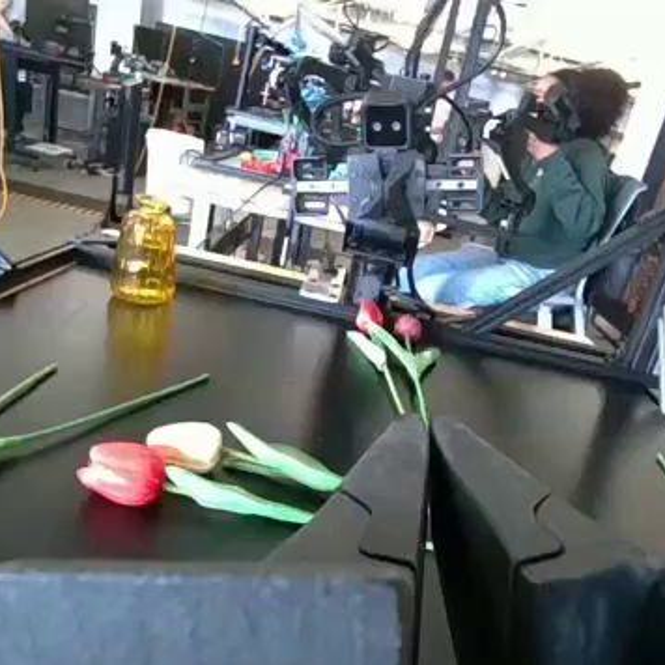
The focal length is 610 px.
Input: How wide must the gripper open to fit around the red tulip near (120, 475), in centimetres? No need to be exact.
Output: I'd put it at 5 centimetres.
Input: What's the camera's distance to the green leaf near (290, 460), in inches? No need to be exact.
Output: It's roughly 16 inches from the lens.
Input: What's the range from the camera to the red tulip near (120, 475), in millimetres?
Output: Estimated at 344 millimetres.
